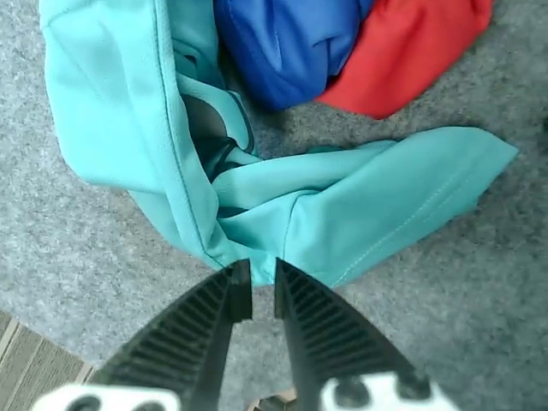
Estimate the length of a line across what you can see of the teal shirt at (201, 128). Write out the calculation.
True span ≈ 19.9 cm
Edges: (46, 54), (425, 235)
Span in the image = √((425 − 46)² + (235 − 54)²) = 420 px
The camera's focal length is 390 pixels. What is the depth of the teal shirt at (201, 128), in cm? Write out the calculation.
Depth = focal length × true span / span in the image = 390 × 19.9 / 420 = 18.5 cm
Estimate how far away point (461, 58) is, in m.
0.203
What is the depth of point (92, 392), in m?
0.073
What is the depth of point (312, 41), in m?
0.150
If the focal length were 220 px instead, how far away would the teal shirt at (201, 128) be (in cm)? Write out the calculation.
Depth = focal length × true span / span in the image = 220 × 19.9 / 420 = 10.4 cm
